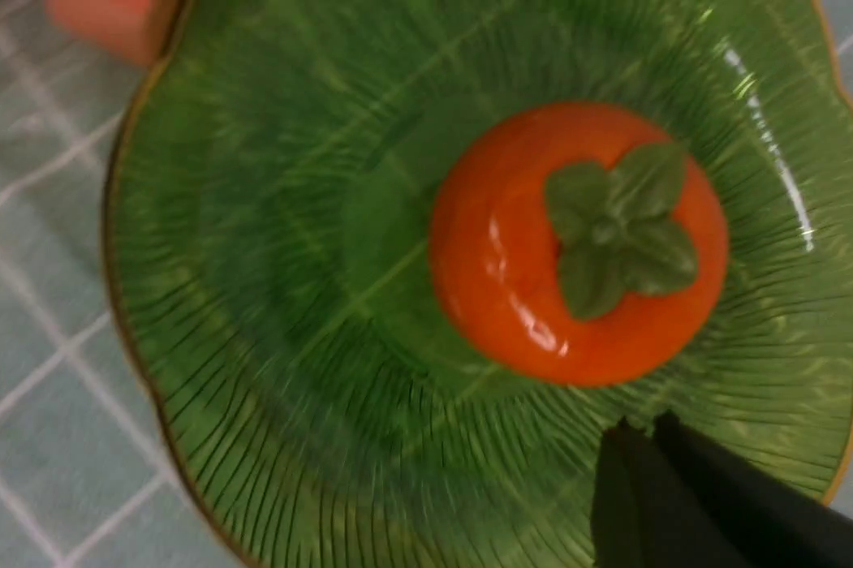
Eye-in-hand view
Question: Let's figure out how wide the persimmon seen at <579, 232> is. (in inches) A rough figure will do. Just the number.
Answer: 3

Question: What is the depth value of the persimmon seen at <579, 232>? (in inches) A rough figure will do. Just the number.
Answer: 8

